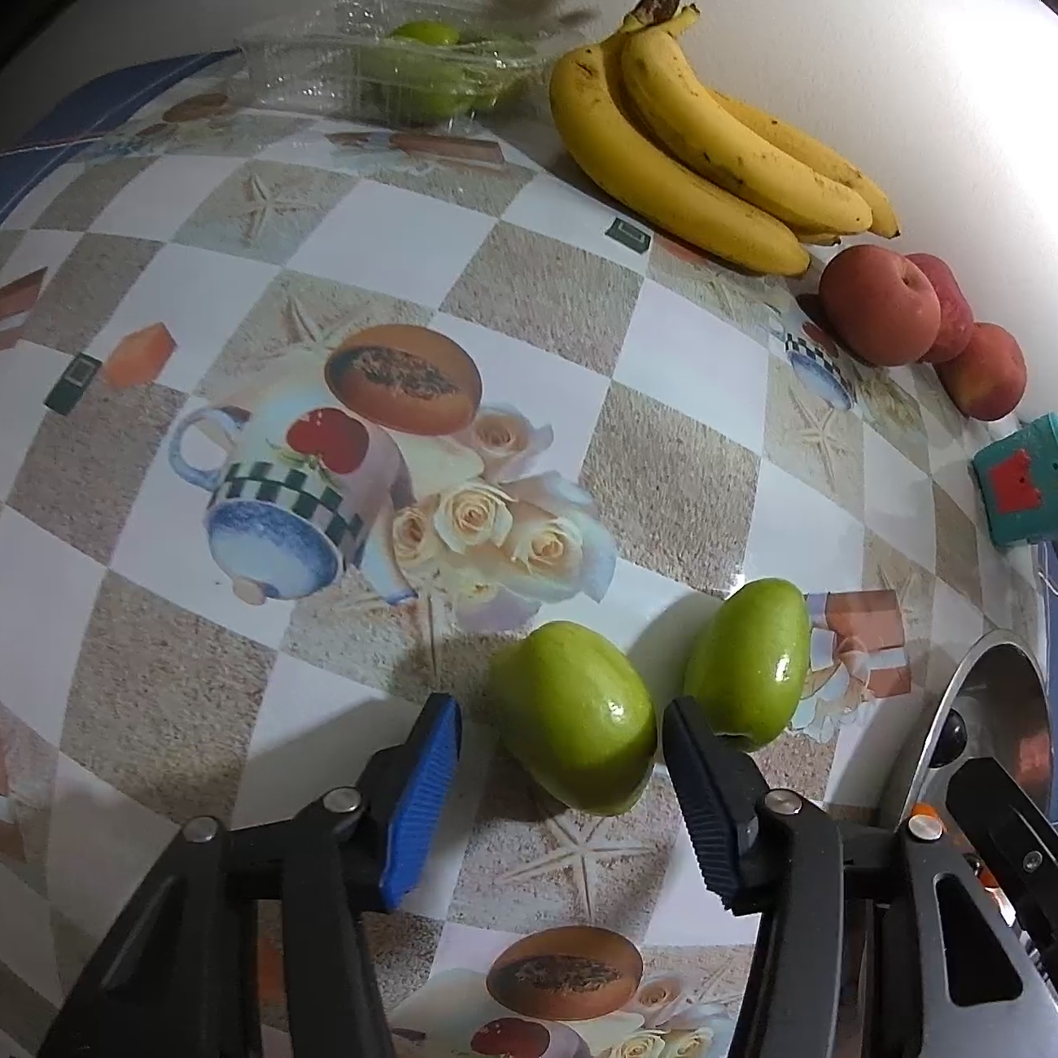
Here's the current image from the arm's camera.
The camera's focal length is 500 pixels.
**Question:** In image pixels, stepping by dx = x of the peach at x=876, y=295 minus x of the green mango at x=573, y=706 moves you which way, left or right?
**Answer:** right

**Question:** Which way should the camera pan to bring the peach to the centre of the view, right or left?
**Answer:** right

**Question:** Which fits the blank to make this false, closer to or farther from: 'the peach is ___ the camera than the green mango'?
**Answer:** closer to

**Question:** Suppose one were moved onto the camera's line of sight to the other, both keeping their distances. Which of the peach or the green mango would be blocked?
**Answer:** the peach

